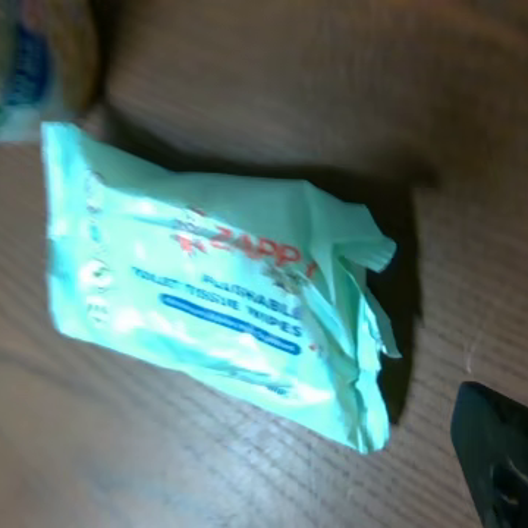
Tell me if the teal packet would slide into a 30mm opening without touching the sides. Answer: no
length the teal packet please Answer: 126mm
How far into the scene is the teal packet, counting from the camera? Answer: 140mm
